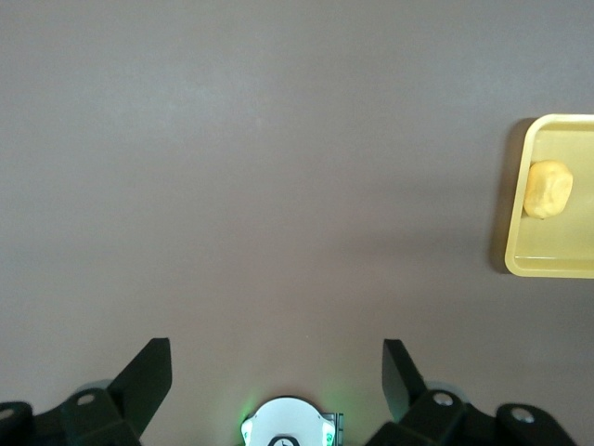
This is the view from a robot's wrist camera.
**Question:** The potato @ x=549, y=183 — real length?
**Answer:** About 8.9 centimetres

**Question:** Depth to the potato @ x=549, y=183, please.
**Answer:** About 54.5 centimetres

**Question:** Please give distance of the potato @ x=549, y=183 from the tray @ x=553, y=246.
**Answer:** About 13.2 centimetres

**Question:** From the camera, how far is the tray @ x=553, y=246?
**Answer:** About 61.2 centimetres

